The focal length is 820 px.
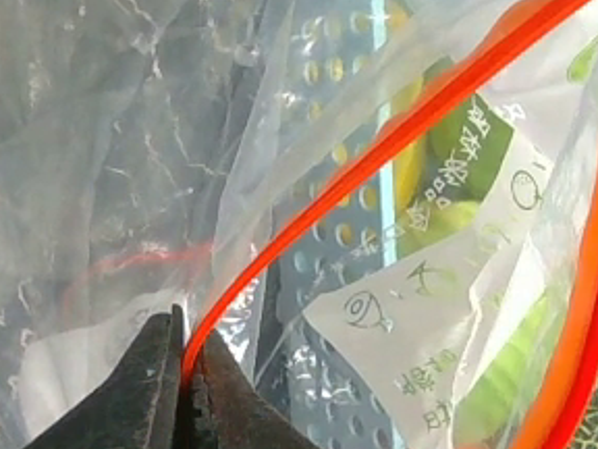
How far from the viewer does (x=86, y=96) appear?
0.295m

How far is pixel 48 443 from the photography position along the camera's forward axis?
0.281 ft

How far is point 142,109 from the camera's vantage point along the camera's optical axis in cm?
30.9

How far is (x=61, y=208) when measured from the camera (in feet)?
0.963

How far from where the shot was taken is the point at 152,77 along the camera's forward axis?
12.20 inches

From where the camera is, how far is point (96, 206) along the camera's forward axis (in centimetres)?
30.1

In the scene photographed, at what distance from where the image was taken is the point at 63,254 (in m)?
0.295

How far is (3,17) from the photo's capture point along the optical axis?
0.903 ft

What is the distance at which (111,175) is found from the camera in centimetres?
30.4

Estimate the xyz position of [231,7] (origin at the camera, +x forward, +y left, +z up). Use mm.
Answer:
(327, 27, 87)

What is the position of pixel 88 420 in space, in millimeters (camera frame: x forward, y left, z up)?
(92, 25, -23)
